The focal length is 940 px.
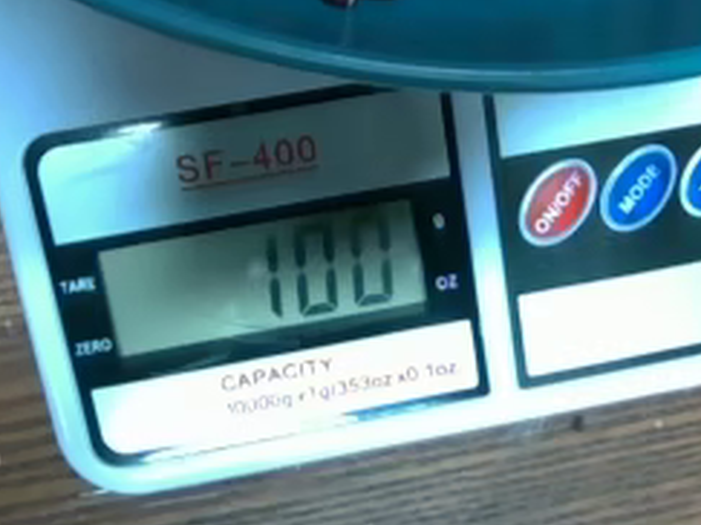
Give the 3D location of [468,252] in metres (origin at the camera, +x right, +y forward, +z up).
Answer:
(0.020, 0.159, 0.002)

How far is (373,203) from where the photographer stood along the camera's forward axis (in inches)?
6.12

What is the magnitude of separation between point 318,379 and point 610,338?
0.170ft

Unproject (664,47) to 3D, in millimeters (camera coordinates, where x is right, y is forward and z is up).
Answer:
(26, 77, 18)

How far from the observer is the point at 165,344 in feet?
0.513

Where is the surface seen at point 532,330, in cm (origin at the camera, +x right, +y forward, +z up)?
(3.2, 16.3, -1.2)

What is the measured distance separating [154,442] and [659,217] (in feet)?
0.311

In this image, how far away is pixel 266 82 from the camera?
0.494 ft

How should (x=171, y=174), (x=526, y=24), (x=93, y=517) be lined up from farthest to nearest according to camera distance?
(x=93, y=517) → (x=171, y=174) → (x=526, y=24)

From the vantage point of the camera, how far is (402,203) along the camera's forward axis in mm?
156

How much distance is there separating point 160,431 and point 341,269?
4.1cm

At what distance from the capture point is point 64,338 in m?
0.155

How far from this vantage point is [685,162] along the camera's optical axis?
160 millimetres

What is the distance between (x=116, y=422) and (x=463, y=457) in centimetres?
6.6

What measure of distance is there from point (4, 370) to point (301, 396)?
0.055m

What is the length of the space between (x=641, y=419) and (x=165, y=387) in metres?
0.092

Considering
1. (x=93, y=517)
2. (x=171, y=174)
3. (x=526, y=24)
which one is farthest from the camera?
(x=93, y=517)

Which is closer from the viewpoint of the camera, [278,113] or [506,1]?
[506,1]

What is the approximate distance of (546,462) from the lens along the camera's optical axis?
0.181 m

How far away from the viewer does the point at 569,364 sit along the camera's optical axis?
16.4 centimetres

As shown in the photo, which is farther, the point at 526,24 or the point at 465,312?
the point at 465,312

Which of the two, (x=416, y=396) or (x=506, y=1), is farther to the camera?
(x=416, y=396)

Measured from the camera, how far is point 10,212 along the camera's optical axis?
0.492 ft
